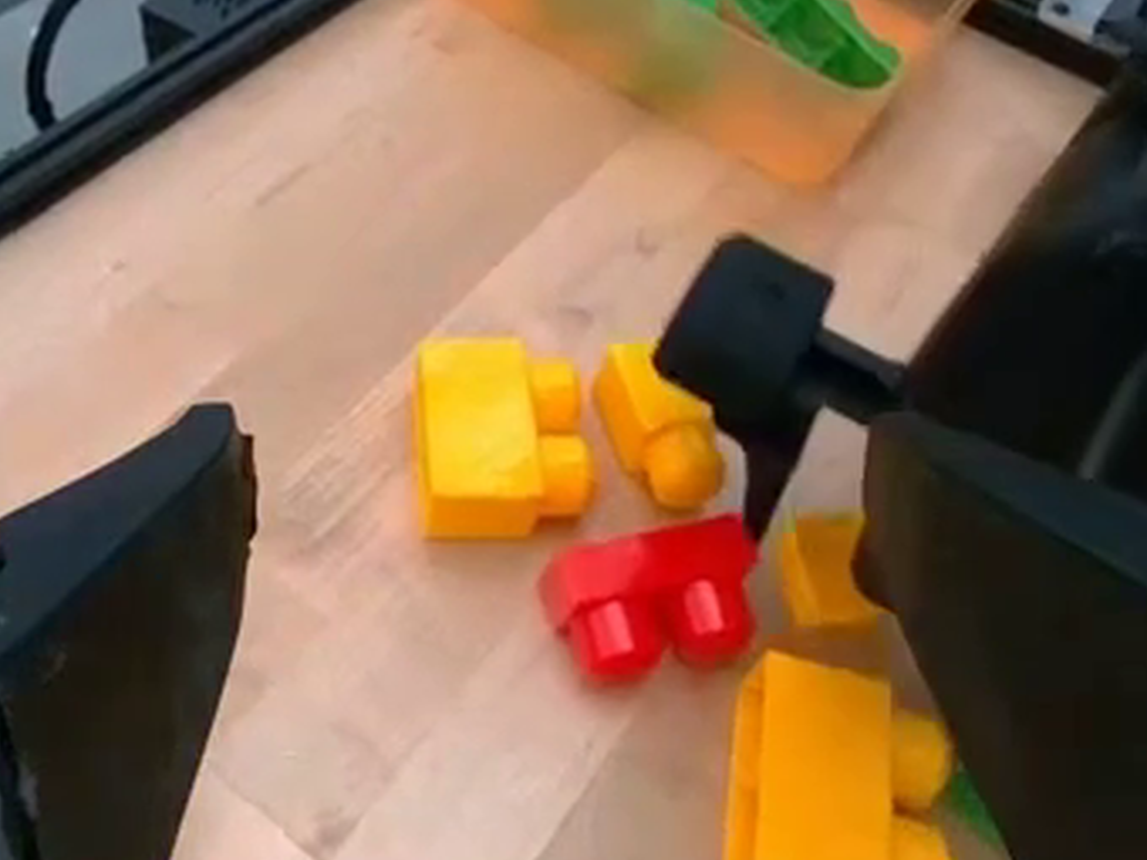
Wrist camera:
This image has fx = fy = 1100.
**How far does the red two-stud block at (x=642, y=591) extend at its longest in m? A rough figure will do.**
0.06

**Looking at the yellow block at (x=500, y=450), how wide is it in m? A rough figure will do.**
0.06

**What would you say the width of the red two-stud block at (x=642, y=591) is in m? A rough figure will do.**
0.04

**What's the distance to the red two-stud block at (x=642, y=591) from the camera position in m? A rough figure will do.**
0.35

**What is the distance between the red two-stud block at (x=642, y=591) and the yellow block at (x=500, y=450), measured point to point in m? A rough figure will do.**
0.06

**Estimate how far from the lens the yellow block at (x=500, y=450) is. Give it in m. A rough figure will do.**
0.37

